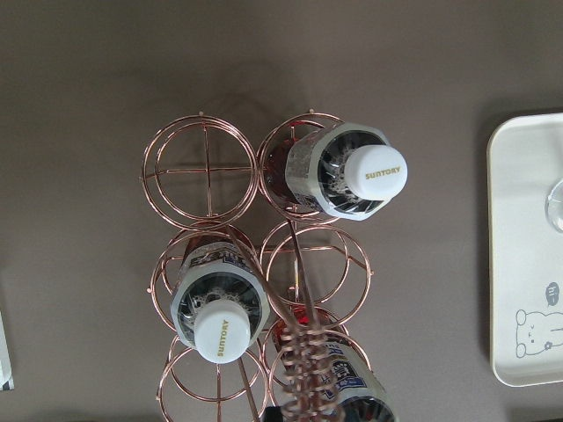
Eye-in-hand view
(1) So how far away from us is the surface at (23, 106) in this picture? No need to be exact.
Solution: 405 mm
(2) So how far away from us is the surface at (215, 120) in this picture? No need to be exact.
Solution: 405 mm
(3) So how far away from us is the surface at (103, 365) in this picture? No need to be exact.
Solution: 449 mm
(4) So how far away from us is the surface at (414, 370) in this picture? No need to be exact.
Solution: 473 mm
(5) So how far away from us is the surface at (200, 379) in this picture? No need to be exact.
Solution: 458 mm
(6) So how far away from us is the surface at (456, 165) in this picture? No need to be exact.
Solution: 439 mm
